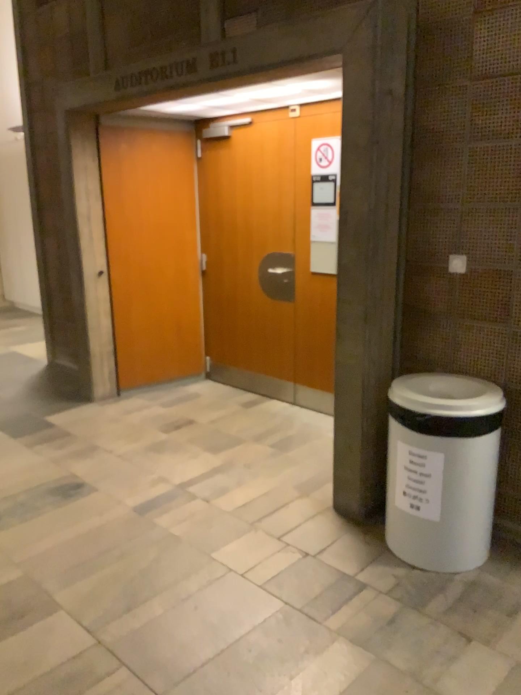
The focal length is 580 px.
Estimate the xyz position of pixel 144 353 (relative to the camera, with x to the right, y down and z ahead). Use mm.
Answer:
(-929, 105, 4695)

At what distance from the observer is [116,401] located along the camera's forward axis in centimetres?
449

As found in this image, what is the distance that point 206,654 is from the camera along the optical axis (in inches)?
77.9

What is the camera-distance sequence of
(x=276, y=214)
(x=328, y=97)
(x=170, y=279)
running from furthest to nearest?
1. (x=170, y=279)
2. (x=276, y=214)
3. (x=328, y=97)

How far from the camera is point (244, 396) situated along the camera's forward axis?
4578mm

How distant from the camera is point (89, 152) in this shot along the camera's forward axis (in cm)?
420

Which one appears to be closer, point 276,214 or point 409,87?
point 409,87

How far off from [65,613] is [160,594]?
0.35 metres

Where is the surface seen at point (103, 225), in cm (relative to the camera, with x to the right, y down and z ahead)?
(-116, -85, 432)

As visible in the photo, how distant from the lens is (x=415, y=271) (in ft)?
8.93

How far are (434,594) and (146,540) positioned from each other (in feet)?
4.09

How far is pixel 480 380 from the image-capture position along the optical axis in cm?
260

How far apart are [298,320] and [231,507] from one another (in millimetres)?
1674

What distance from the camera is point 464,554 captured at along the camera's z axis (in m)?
2.40

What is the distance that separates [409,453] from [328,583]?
2.01 feet

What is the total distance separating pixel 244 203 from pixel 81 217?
120cm

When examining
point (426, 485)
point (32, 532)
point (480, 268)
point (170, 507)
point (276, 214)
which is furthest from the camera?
point (276, 214)

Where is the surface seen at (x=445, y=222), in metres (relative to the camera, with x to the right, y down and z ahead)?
(0.82, -0.52, 2.59)

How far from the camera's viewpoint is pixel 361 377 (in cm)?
270

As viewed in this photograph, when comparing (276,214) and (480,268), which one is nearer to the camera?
(480,268)

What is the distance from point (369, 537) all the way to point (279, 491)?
579mm

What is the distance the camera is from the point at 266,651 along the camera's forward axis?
1989 millimetres

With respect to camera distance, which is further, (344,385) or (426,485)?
(344,385)
